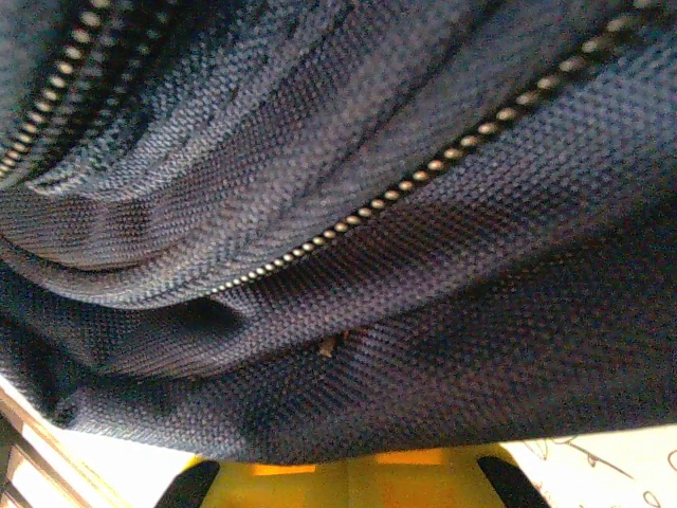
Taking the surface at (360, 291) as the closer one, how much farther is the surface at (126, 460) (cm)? About 10.1 cm.
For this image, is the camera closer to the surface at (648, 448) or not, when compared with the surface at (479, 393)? nope
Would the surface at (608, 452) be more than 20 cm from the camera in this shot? nope
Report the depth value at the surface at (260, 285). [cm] It's 8.0 cm away.
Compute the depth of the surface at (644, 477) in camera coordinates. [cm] Looks like 9.6 cm.
